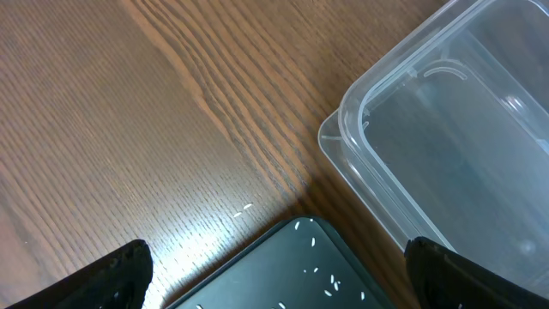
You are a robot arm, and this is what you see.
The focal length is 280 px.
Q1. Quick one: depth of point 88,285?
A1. 6.7 centimeters.

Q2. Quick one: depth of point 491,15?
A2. 21.5 centimeters.

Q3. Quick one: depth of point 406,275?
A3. 8.7 centimeters.

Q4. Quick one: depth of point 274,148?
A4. 22.4 centimeters.

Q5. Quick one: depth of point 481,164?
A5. 21.0 centimeters.

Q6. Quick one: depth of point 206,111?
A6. 23.0 centimeters.

